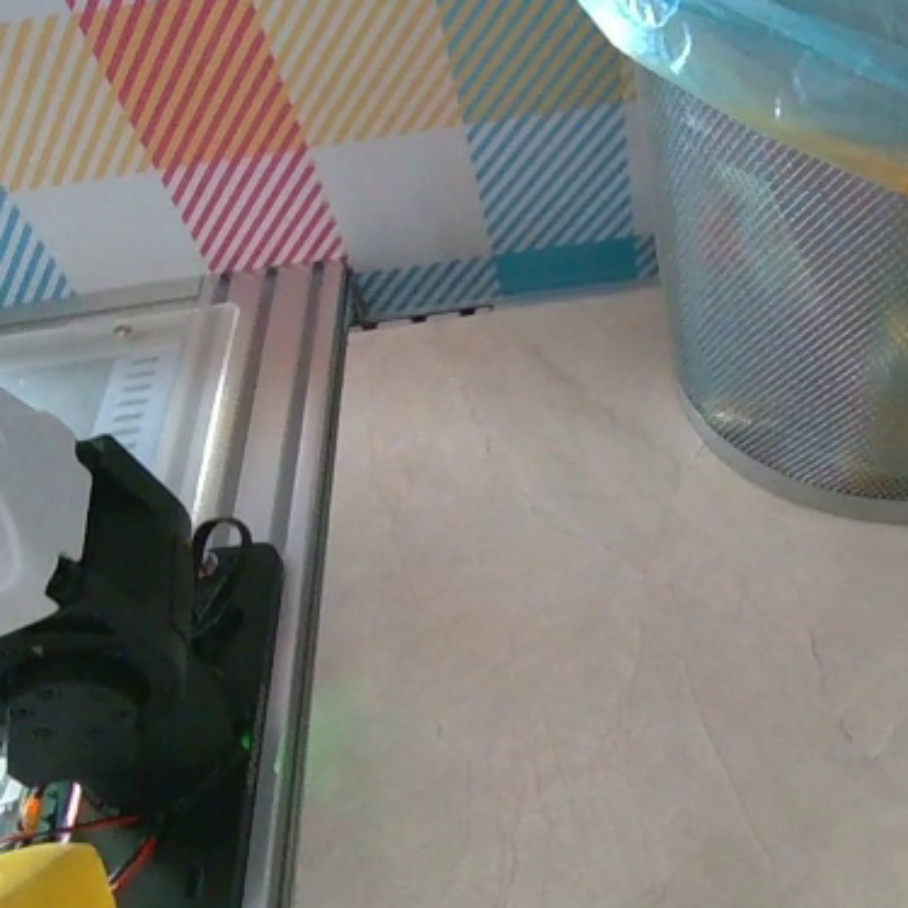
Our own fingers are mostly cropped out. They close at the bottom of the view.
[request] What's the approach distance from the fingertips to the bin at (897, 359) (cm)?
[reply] 26.4 centimetres forward.
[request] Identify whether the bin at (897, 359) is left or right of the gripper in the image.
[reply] Confirmed: right.
